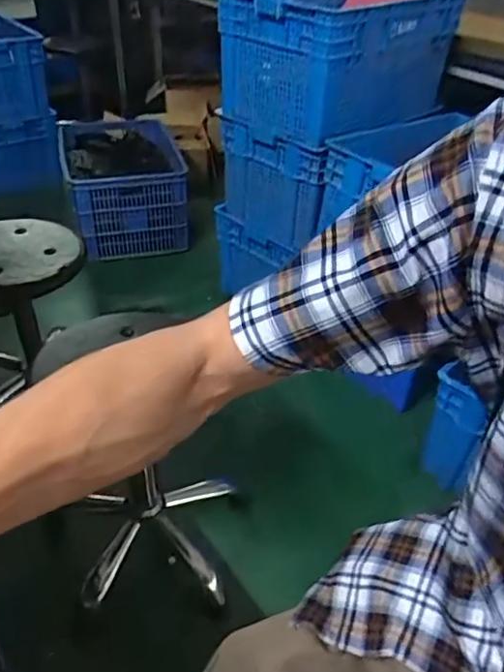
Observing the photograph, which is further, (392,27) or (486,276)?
(392,27)

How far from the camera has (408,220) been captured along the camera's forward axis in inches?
12.10

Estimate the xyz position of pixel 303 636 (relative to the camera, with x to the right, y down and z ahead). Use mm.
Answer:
(41, 242, 451)

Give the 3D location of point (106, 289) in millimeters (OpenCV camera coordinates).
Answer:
(-499, -160, 1946)

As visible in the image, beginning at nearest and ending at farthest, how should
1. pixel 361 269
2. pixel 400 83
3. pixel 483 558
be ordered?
1. pixel 361 269
2. pixel 483 558
3. pixel 400 83

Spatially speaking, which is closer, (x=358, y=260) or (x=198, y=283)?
(x=358, y=260)

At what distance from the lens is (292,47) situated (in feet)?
4.22

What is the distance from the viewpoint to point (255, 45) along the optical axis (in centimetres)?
135.7

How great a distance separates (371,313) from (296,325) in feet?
0.15

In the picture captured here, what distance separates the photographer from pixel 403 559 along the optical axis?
1.560 feet

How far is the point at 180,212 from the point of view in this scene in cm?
208.3

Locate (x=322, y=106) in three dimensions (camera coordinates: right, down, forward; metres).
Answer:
(0.161, -0.525, 1.336)

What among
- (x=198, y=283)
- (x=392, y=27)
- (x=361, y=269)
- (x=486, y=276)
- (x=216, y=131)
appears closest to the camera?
(x=486, y=276)

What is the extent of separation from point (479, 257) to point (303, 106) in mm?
1160

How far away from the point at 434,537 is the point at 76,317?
157.3 cm

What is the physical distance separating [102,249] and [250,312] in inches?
71.63

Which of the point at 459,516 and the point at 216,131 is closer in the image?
the point at 459,516

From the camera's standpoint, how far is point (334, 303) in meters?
0.33

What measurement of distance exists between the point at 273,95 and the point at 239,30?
164 mm

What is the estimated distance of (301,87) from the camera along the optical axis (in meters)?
1.32

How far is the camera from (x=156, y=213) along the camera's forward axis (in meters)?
2.06

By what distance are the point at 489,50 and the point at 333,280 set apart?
153.9cm

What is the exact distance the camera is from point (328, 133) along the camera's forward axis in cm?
139.9
